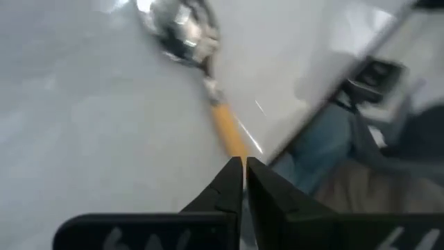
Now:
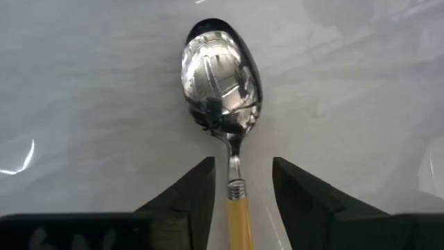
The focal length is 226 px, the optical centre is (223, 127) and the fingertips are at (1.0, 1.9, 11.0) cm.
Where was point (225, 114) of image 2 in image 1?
[193, 47]
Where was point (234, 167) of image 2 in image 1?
[211, 88]
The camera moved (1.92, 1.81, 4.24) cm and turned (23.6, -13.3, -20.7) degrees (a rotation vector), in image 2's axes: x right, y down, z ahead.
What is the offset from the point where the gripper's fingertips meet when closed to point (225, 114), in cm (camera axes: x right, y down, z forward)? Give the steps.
In image 1: (193, 47)
Lens distortion: small
Corrected for the turn = (193, 47) rotated by (-23.6, 13.3, 20.7) degrees = (258, 146)
Disparity in x = 258 − 225 = 33 px
Pixels from centre = 258 − 223 = 35 px
Depth = (focal length × move right − pixels from centre × move ahead) / disparity = (226 × 1.92 − 35 × 4.24) / 33 = (433.92 − 148.4) / 33 = 285.52 / 33 = 8.7 cm
Right of the camera = (x − centre x) × depth / focal length = (225 − 223) × 8.7 / 226 = 0.1 cm
Down from the camera = (y − centre y) × depth / focal length = (114 − 127) × 8.7 / 226 = -0.5 cm
Offset = (right, down, depth) − fingertips = (0.1, -0.5, 8.7) − (1.0, 1.9, 11.0) = (-0.9, -2.4, -2.3) cm
Is that point where the fingertips would close? no
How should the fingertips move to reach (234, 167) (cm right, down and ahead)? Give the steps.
In image 1: (211, 88)
Lens distortion: small
Corrected for the turn = (211, 88) rotated by (-23.6, 13.3, 20.7) degrees = (262, 189)
Disparity in x = 262 − 234 = 28 px
Pixels from centre = 262 − 223 = 39 px
Depth = (focal length × move right − pixels from centre × move ahead) / disparity = (226 × 1.92 − 39 × 4.24) / 28 = (433.92 − 165.36) / 28 = 268.56 / 28 = 9.6 cm
Right of the camera = (x − centre x) × depth / focal length = (234 − 223) × 9.6 / 226 = 0.5 cm
Down from the camera = (y − centre y) × depth / focal length = (167 − 127) × 9.6 / 226 = 1.7 cm
Offset = (right, down, depth) − fingertips = (0.5, 1.7, 9.6) − (1.0, 1.9, 11.0) = (-0.5, -0.2, -1.4) cm
Is that point where the fingertips would close? yes
